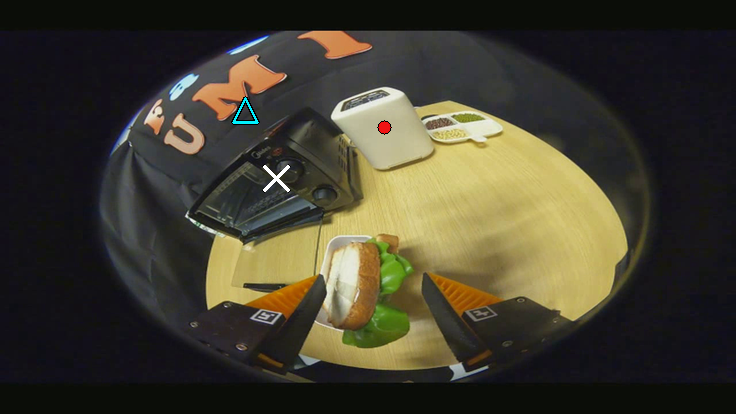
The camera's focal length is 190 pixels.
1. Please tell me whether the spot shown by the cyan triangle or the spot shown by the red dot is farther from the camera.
The spot shown by the cyan triangle.
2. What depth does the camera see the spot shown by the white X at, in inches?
8.4 inches.
